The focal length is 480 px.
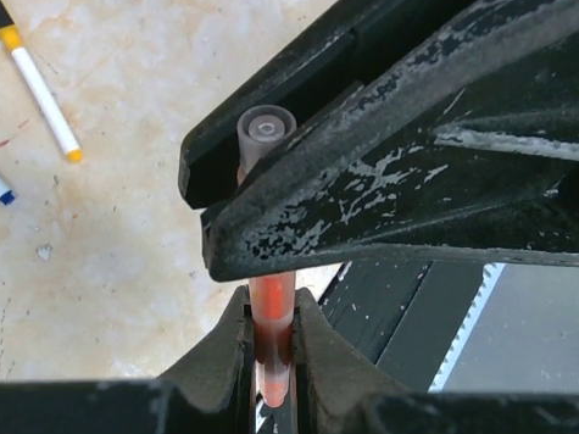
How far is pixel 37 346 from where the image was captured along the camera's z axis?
0.265 m

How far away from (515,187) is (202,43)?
293 mm

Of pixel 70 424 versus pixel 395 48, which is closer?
pixel 70 424

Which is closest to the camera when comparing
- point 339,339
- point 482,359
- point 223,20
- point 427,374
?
point 339,339

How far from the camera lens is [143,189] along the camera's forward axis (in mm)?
304

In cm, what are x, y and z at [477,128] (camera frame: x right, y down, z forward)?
(2.6, -1.2, 6.6)

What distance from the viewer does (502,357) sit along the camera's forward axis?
0.410 metres

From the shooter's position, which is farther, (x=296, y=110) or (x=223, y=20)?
(x=223, y=20)

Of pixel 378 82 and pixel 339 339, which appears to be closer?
pixel 378 82

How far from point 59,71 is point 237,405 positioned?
28.0cm

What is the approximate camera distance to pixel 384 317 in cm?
36.5

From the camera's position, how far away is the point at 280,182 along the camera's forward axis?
63 millimetres

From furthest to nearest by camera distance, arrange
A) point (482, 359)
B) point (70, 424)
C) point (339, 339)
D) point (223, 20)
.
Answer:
point (482, 359) → point (223, 20) → point (339, 339) → point (70, 424)

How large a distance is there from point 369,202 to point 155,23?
30.1 centimetres

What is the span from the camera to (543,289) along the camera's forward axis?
0.441 metres

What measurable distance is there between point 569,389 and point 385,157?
0.480m

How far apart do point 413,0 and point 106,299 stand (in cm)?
26.4

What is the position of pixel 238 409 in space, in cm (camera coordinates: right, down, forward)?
(-0.9, 3.3, 8.1)

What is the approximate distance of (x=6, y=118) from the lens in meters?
0.276

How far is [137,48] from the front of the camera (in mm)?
315

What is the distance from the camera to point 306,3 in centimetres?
37.8

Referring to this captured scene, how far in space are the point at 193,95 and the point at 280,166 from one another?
0.927ft

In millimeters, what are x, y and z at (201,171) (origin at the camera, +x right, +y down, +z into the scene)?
(-14, -7, 78)
